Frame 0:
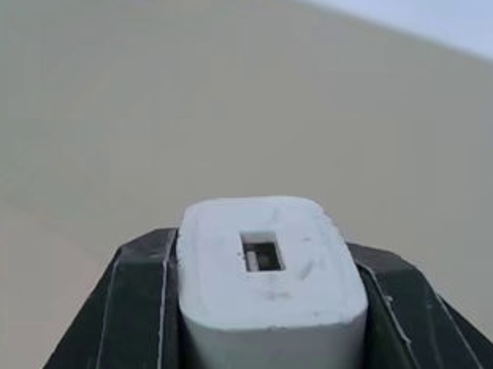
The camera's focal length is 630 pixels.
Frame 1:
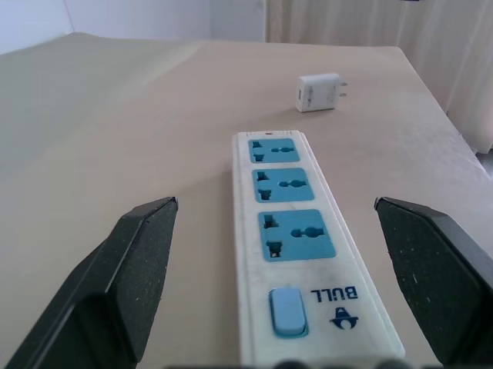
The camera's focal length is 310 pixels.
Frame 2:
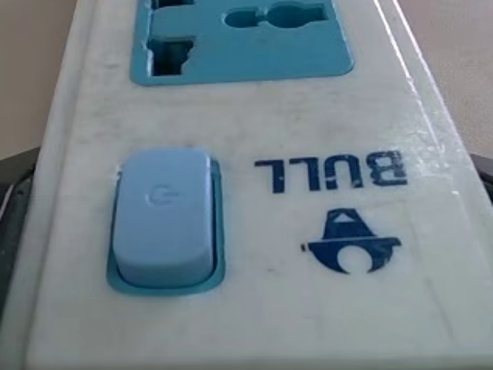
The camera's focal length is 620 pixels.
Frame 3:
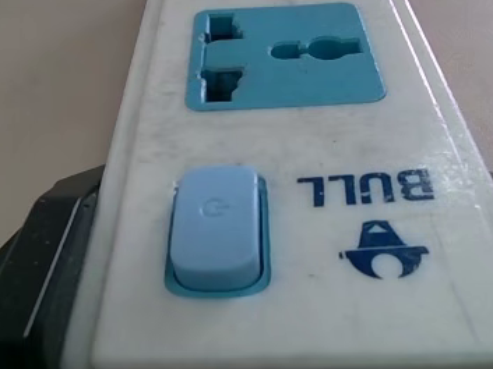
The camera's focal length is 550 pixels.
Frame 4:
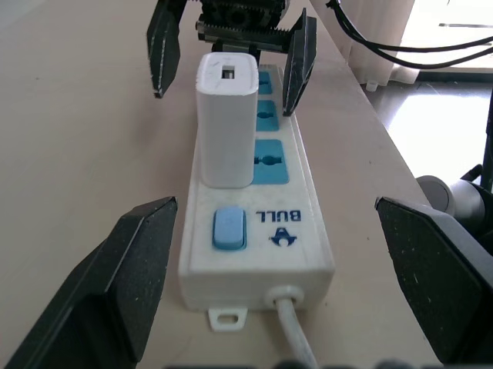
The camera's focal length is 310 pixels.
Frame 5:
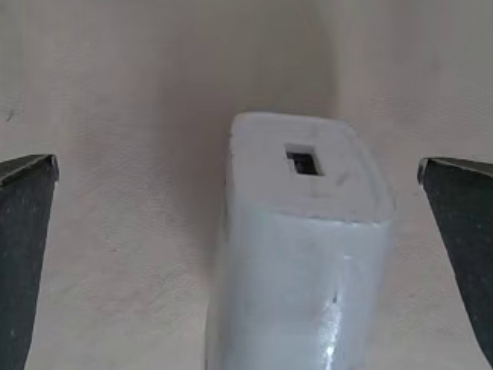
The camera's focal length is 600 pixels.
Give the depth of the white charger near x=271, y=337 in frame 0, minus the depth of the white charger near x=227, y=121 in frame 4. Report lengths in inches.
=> -1.7 inches
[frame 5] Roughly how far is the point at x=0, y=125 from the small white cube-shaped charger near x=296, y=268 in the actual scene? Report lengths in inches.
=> 2.5 inches
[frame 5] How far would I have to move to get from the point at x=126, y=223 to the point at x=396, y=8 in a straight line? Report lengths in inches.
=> 2.6 inches
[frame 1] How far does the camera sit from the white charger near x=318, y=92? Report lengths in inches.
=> 13.1 inches
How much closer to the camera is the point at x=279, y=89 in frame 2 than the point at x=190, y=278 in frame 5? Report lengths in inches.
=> 1.7 inches
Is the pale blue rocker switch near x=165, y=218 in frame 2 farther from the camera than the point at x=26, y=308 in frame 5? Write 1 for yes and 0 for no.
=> 0
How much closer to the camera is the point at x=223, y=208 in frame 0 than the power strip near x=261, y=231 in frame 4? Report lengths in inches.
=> 1.0 inches
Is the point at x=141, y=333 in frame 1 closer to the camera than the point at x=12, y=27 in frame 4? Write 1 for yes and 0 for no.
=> 1
